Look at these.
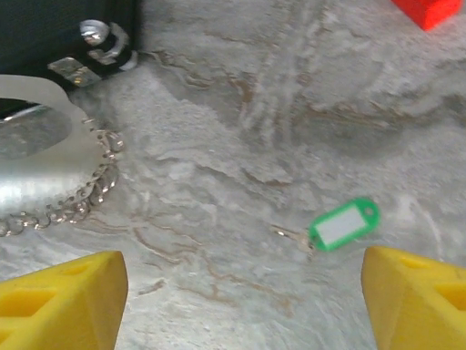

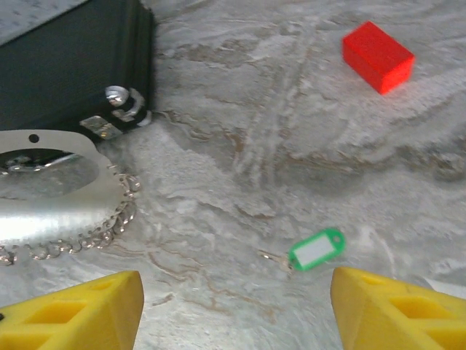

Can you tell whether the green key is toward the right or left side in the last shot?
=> right
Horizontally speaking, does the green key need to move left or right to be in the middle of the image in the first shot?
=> left
